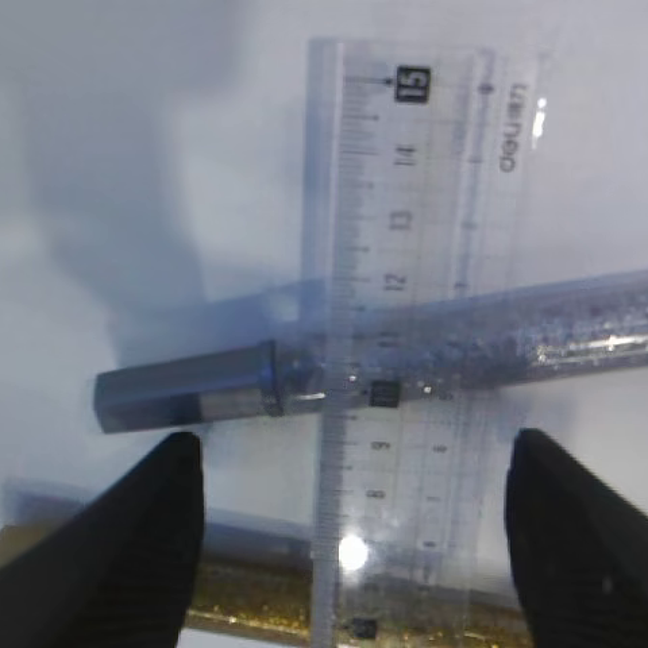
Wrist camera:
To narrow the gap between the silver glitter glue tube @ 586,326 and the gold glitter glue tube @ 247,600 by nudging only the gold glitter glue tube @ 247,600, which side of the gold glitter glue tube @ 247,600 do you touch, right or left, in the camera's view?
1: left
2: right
1

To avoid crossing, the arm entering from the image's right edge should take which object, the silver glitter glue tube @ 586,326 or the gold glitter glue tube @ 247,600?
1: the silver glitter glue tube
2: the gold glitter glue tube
1

